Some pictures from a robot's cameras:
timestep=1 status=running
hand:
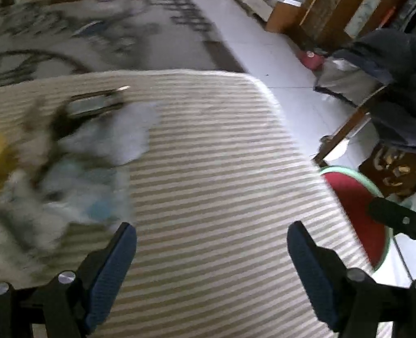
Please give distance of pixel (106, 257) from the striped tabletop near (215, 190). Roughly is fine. 20 centimeters
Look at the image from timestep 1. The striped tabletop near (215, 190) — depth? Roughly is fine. 28 centimeters
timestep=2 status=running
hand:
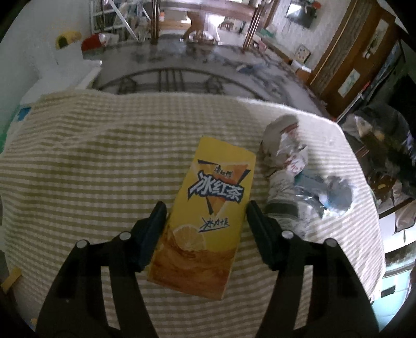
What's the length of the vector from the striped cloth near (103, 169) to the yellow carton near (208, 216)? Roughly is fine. 14 centimeters
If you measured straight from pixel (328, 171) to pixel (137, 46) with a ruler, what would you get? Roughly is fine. 59 centimeters
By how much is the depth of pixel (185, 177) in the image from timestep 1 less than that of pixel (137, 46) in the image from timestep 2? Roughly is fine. 8 centimeters
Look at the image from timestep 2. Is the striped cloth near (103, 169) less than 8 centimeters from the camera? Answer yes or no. no
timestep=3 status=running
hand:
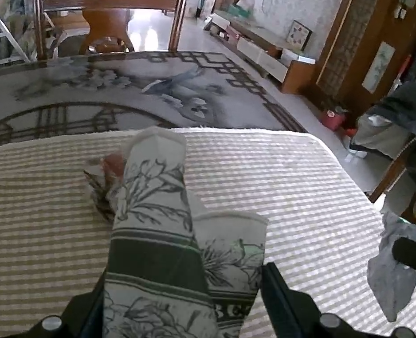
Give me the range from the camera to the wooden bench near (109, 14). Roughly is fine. 60 centimeters
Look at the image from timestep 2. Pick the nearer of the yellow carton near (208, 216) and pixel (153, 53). the yellow carton near (208, 216)
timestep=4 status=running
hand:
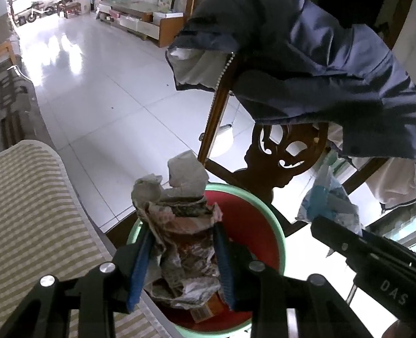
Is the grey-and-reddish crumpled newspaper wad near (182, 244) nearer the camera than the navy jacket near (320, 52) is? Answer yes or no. yes
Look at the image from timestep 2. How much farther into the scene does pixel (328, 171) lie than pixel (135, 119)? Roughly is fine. 3 centimeters
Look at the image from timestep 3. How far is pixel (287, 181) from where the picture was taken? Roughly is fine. 38 centimeters
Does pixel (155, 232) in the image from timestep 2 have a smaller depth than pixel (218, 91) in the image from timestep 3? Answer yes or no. yes
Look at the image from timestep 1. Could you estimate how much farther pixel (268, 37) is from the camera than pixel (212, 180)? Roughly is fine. 192 centimeters
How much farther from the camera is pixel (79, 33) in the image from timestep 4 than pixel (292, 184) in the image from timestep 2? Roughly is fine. 206 centimeters
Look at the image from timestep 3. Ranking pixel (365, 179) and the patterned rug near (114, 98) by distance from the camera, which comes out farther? pixel (365, 179)
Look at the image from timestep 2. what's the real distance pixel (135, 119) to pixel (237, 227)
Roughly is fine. 19 centimeters
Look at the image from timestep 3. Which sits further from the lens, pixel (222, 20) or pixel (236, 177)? pixel (222, 20)
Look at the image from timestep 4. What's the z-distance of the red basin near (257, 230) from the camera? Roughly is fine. 35 centimeters
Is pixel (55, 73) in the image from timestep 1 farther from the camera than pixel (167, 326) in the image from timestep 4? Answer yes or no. yes
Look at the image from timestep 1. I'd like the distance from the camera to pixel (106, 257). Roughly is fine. 9 centimeters
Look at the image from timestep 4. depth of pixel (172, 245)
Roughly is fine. 10 centimeters
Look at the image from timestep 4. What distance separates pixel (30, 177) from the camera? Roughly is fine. 19 centimeters
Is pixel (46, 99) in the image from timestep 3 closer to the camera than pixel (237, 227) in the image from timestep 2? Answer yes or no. no
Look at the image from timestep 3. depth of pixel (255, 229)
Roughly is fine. 12 centimeters
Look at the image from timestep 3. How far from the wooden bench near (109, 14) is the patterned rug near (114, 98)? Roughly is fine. 33 centimeters
